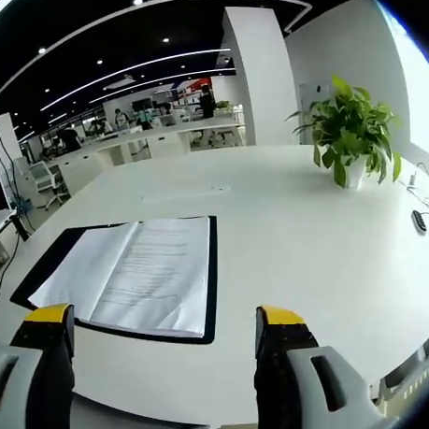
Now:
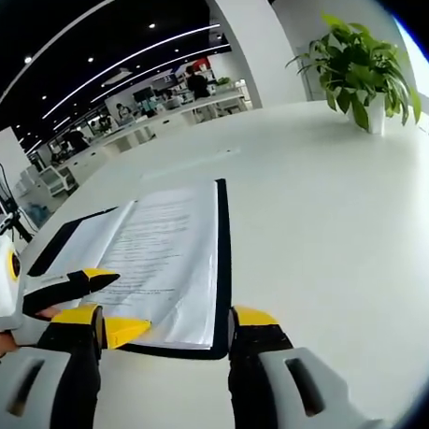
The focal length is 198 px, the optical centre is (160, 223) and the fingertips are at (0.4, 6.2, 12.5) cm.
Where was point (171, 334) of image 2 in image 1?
[176, 324]
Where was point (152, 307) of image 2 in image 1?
[160, 307]
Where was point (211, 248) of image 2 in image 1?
[204, 269]
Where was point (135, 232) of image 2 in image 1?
[142, 250]
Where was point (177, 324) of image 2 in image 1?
[180, 318]
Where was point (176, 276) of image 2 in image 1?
[178, 287]
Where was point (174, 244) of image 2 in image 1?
[176, 264]
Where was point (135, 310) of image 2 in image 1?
[146, 309]
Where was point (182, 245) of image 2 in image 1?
[182, 266]
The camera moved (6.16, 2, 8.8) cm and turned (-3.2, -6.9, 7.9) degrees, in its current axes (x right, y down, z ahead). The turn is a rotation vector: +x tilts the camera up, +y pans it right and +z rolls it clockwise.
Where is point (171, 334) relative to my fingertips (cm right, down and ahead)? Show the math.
Same point in image 1: (176, 324)
Lens distortion: too large to triangulate
Estimated depth ≈ 16.0 cm
Right of the camera ≈ 1.0 cm
Down from the camera ≈ 10.0 cm
Offset = (right, down, depth) - fingertips = (1.0, 10.0, 16.0) - (0.4, 6.2, 12.5) = (0.6, 3.8, 3.5) cm
Between the fingers? no
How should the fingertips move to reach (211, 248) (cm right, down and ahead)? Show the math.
Same point in image 1: (204, 269)
Lens distortion: small
With the camera's turn undone = (204, 269) rotated by (3.2, 6.9, -7.9) degrees = (235, 251)
Disparity in x = 235 - 211 = 24 px
Pixels from centre = 235 - 160 = 75 px
Depth = (focal length · move right - pixels from centre · move ahead) / disparity = (198 · 6.16 - 75 · 8.8) / 24 = (1219.68 - 660) / 24 = 559.68 / 24 = 23.3 cm
Right of the camera ≈ 6.2 cm
Down from the camera ≈ 2.9 cm
Offset = (right, down, depth) - fingertips = (6.2, 2.9, 23.3) - (0.4, 6.2, 12.5) = (5.8, -3.3, 10.8) cm
Between the fingers? no
